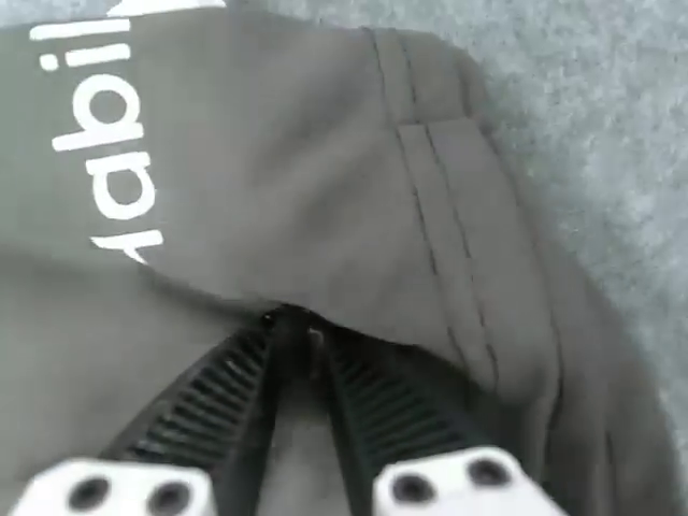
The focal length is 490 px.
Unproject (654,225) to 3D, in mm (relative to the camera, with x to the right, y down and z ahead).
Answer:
(86, -7, 133)

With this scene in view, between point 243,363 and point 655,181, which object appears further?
point 655,181

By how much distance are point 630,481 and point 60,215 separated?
0.151 meters

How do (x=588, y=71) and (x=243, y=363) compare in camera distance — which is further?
(x=588, y=71)

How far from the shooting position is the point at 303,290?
112 mm

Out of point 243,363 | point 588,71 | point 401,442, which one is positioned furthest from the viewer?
point 588,71

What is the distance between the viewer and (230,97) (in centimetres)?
10.8

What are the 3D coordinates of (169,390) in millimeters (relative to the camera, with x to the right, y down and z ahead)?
(-33, 27, 97)

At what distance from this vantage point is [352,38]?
11.4cm

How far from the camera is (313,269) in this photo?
11.1 cm

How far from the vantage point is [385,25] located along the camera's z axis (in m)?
0.130

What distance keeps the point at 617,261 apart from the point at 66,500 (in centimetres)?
13.7

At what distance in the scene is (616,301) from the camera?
0.138 m

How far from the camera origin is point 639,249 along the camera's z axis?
134 mm

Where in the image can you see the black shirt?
[324, 194]

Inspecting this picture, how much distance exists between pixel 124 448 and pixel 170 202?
0.052 metres

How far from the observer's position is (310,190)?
10.9 cm
